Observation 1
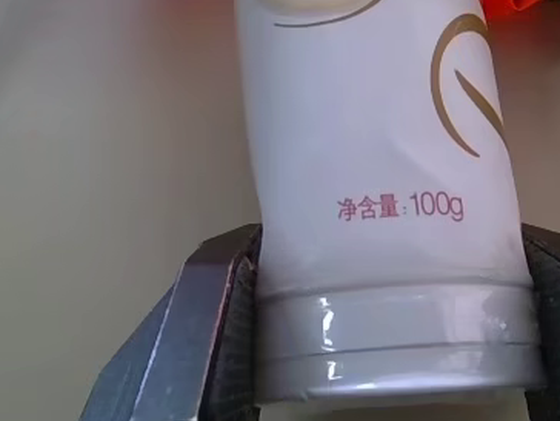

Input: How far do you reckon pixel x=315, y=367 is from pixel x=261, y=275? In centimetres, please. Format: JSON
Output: {"answer_cm": 1.8}
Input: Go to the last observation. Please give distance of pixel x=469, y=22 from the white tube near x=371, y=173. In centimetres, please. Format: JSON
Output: {"answer_cm": 3.6}
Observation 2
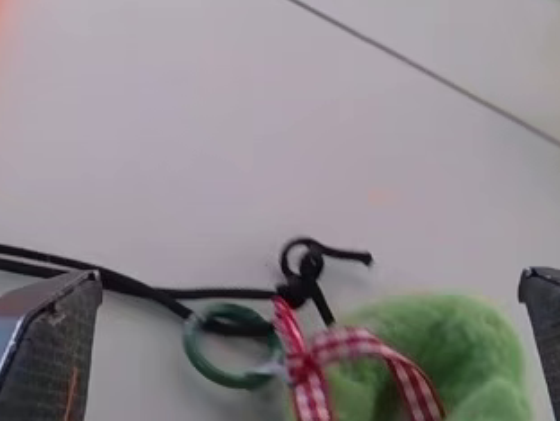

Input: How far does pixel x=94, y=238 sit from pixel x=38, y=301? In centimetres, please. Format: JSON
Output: {"answer_cm": 9.2}
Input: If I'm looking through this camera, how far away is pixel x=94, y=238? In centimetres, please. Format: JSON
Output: {"answer_cm": 17.1}
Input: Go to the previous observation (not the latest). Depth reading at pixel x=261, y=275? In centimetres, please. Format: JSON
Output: {"answer_cm": 8.9}
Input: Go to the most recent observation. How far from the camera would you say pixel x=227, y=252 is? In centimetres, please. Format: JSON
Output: {"answer_cm": 17.7}
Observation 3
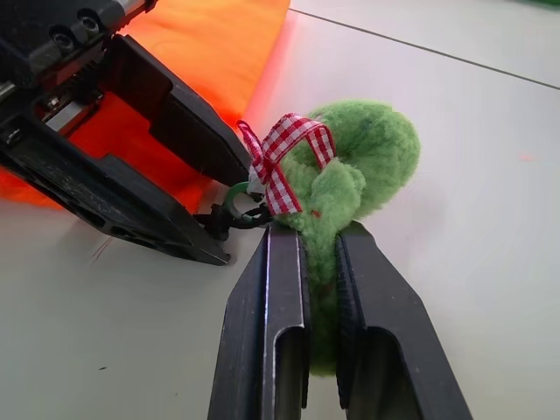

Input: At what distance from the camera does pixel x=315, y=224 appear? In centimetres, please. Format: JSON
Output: {"answer_cm": 7.8}
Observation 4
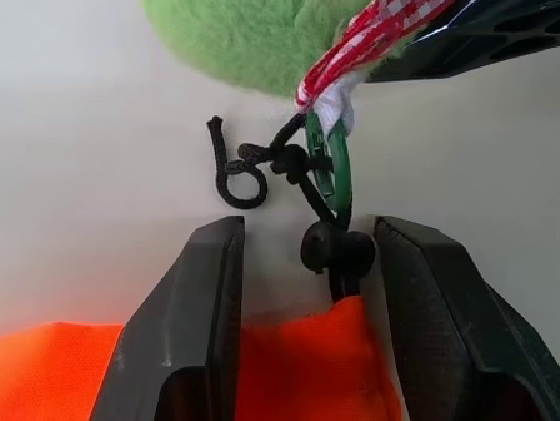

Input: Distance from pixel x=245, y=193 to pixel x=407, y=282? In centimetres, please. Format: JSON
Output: {"answer_cm": 3.9}
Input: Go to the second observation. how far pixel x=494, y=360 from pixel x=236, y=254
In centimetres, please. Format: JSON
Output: {"answer_cm": 6.7}
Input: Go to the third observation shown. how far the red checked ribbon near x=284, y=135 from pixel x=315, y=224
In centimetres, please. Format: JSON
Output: {"answer_cm": 2.5}
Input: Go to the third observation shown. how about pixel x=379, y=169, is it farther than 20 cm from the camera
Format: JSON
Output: {"answer": false}
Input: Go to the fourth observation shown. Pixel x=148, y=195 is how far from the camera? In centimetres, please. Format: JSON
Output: {"answer_cm": 10.6}
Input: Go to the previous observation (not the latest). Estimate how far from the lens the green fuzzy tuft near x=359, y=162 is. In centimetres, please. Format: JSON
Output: {"answer_cm": 9.6}
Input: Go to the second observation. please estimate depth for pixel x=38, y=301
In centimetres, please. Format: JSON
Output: {"answer_cm": 8.1}
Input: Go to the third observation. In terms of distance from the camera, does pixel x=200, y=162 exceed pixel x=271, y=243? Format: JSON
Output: {"answer": true}
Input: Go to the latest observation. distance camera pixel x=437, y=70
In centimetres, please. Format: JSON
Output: {"answer_cm": 8.9}
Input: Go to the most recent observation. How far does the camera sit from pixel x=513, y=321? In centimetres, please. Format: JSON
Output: {"answer_cm": 6.8}
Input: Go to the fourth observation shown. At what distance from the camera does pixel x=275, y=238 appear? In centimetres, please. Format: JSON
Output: {"answer_cm": 10.4}
